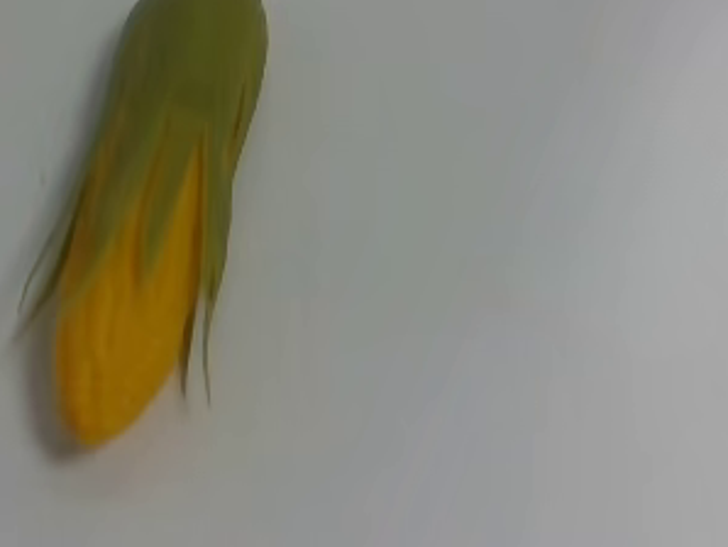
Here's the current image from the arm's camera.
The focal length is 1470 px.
<question>Camera distance of point (221,252)? Answer in a sentence.</question>
<answer>Measured from the camera, point (221,252) is 17.3 in away.</answer>
<question>Camera distance of point (382,150)? Answer in a sentence.</question>
<answer>Measured from the camera, point (382,150) is 19.5 in away.</answer>
<question>Camera distance of point (67,130)? Answer in a sentence.</question>
<answer>Measured from the camera, point (67,130) is 19.1 in away.</answer>
